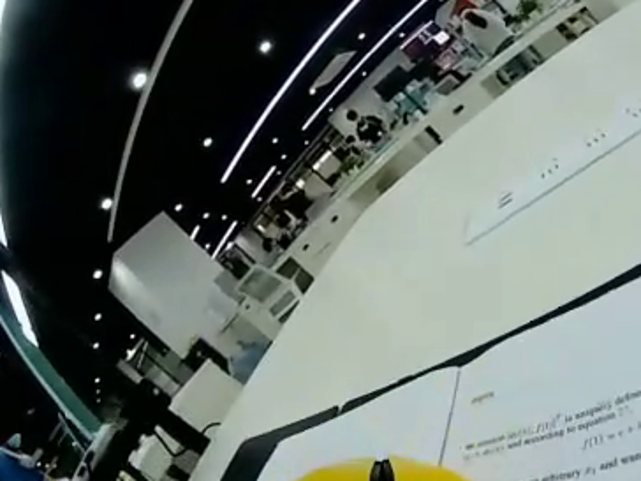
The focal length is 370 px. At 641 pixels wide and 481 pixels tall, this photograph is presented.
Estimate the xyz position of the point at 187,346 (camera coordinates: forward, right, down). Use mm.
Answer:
(4398, -1725, 1273)

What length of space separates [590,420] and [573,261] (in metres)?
0.093

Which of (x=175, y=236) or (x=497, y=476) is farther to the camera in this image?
(x=175, y=236)

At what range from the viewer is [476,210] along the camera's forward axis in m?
0.317

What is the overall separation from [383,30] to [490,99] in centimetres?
489.3

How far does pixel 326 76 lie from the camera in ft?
19.438

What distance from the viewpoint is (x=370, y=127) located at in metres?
5.577

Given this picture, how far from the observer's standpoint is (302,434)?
251 mm

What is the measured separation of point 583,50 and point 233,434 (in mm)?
812

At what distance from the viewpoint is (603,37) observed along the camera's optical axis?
42.8 cm

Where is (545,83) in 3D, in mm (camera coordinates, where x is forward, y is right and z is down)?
(493, 350, -276)

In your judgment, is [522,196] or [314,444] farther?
[522,196]

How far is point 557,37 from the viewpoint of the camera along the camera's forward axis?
11.157ft

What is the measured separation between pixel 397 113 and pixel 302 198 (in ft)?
6.372

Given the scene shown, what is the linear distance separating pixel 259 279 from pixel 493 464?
10.626 feet

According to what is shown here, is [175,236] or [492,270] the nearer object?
[492,270]

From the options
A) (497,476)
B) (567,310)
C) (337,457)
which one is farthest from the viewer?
(337,457)

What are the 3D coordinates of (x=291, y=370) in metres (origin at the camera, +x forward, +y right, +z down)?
(0.420, -0.037, 0.152)

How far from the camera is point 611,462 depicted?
2.43 inches

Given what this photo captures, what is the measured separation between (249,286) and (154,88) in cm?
202.4

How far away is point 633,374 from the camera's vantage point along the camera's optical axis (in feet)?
0.248

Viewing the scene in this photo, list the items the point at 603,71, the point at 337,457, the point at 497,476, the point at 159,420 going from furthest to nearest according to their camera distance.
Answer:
1. the point at 159,420
2. the point at 603,71
3. the point at 337,457
4. the point at 497,476

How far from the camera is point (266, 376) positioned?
510mm
